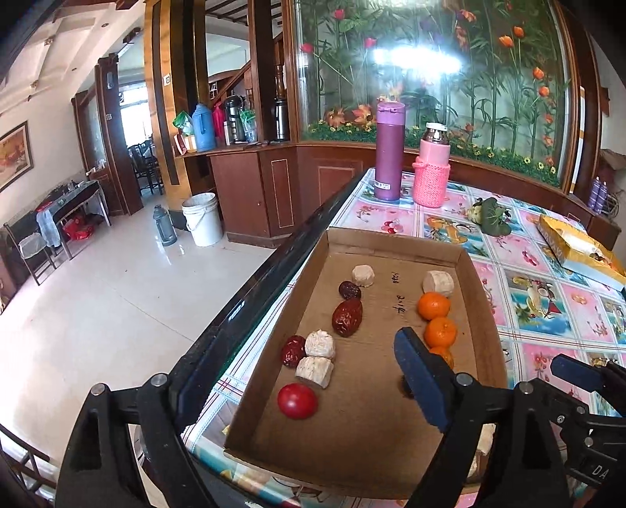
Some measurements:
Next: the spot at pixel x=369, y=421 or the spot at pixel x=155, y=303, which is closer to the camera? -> the spot at pixel x=369, y=421
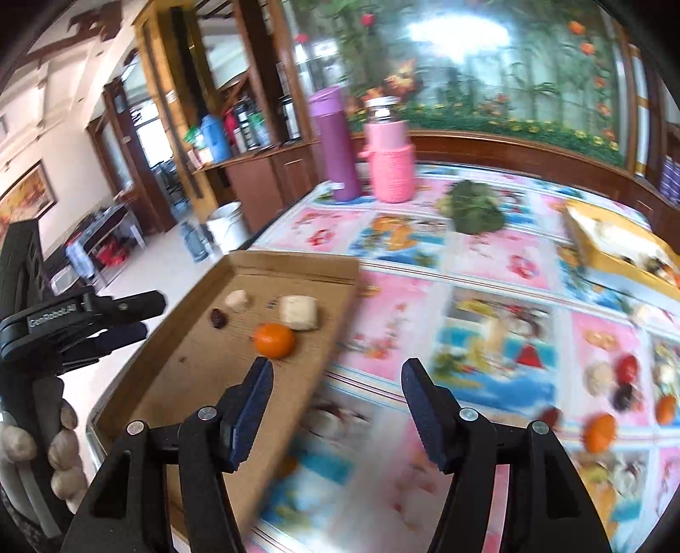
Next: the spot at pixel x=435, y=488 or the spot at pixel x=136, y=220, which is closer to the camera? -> the spot at pixel x=435, y=488
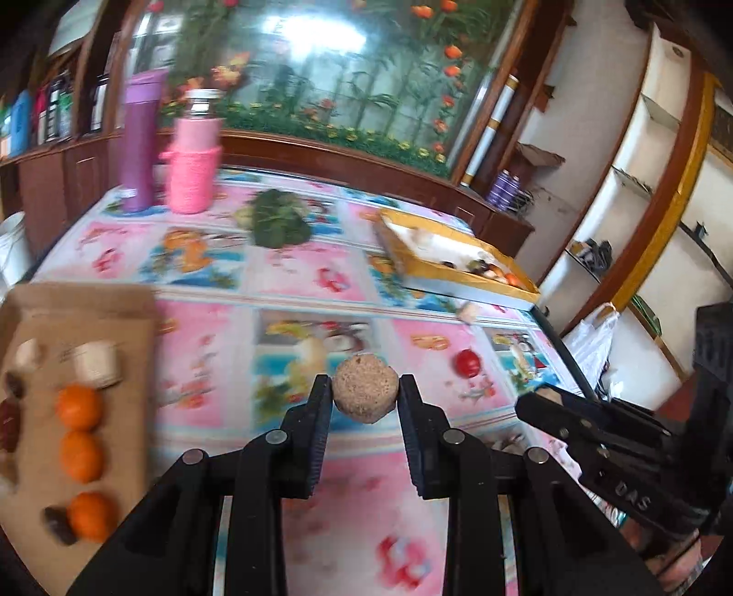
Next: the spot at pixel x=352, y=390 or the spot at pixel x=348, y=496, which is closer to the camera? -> the spot at pixel x=352, y=390
